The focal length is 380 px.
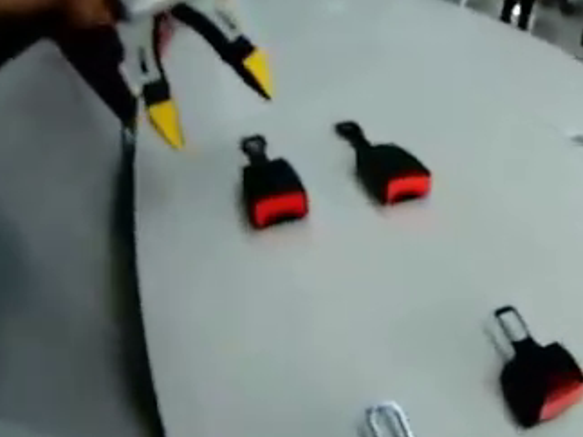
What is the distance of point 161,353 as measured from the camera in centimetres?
24.2

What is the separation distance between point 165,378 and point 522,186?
0.395m

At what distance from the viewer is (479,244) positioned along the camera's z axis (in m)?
0.305

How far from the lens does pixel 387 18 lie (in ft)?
3.049

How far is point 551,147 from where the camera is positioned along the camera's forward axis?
44.2 centimetres

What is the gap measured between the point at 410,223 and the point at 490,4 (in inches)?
198.44

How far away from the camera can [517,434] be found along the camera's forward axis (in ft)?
0.595

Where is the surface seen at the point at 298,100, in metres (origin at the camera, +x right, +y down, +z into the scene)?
(0.006, -0.165, 0.515)

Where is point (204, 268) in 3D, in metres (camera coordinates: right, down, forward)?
(-0.069, 0.037, 0.297)

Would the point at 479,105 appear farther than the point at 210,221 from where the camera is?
Yes

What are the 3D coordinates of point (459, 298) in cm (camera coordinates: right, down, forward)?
(12.6, 5.8, 26.3)

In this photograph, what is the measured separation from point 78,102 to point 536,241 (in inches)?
19.54

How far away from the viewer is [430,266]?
288 mm

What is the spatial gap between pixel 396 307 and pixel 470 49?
746 millimetres

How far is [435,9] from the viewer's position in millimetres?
1099

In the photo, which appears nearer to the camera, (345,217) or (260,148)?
(345,217)

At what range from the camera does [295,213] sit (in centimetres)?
32.2

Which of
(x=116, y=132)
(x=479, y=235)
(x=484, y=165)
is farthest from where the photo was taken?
(x=116, y=132)

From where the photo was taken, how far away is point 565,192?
367mm

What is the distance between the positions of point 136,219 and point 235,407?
211 millimetres

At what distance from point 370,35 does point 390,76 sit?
10.79 inches

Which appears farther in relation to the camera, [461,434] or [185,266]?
[185,266]

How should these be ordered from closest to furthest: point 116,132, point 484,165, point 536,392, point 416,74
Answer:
point 536,392 < point 484,165 < point 116,132 < point 416,74
